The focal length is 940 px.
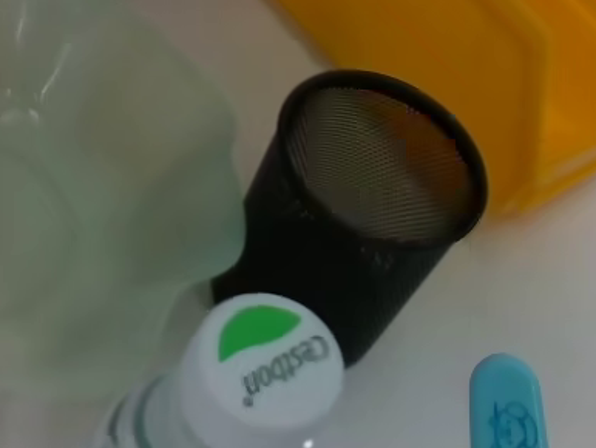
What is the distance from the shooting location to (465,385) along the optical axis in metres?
0.43

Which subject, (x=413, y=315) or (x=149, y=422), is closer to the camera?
(x=149, y=422)

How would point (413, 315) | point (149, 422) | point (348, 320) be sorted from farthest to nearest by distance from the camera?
point (413, 315)
point (348, 320)
point (149, 422)

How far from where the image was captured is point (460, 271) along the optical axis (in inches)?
18.31

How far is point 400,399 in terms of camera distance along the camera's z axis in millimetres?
410

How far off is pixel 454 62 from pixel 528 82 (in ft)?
0.14

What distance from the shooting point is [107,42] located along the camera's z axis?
417 millimetres

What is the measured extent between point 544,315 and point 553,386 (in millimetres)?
39

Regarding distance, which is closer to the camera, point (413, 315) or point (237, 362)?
point (237, 362)

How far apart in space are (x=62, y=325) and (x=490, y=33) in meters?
0.22

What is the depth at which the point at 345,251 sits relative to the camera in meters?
0.33

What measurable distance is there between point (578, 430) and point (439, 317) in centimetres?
8.0

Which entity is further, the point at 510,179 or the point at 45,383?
the point at 510,179

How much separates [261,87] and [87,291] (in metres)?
0.16

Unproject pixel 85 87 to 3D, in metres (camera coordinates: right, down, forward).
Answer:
(-0.095, -0.061, 0.422)

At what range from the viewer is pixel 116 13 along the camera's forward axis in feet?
1.37

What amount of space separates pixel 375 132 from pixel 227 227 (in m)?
0.07

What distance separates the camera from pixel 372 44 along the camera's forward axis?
1.587 feet

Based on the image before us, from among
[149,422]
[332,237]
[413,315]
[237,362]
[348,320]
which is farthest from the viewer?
[413,315]

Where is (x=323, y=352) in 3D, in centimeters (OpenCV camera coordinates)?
(0.5, 2.7, 19.6)

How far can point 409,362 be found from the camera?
423mm

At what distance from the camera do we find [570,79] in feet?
1.75

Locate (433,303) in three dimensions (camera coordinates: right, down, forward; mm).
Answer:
(64, 38, 448)
